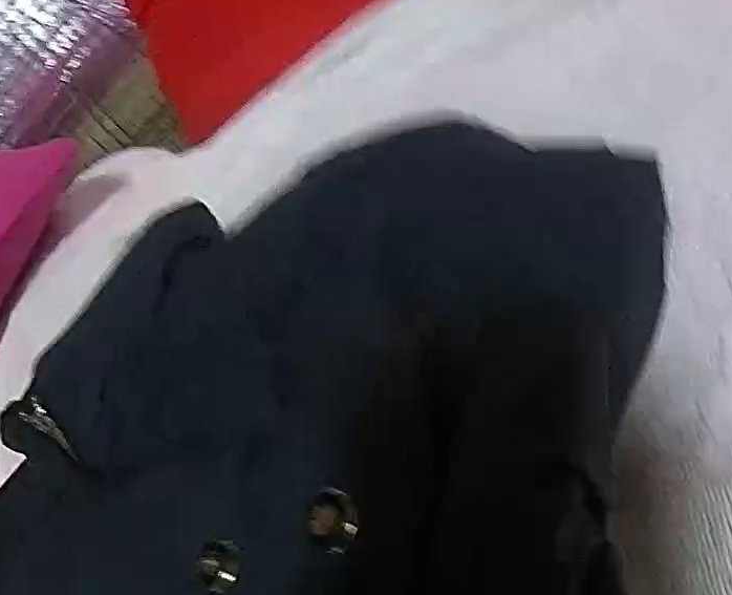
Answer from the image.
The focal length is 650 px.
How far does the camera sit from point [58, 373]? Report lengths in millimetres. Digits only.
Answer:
299
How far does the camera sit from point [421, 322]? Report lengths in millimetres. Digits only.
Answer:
159
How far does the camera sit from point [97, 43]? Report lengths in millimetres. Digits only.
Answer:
762
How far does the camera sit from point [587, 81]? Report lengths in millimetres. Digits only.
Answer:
247
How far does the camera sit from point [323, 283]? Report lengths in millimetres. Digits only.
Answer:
210
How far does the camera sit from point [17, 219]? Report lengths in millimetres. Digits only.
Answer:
432
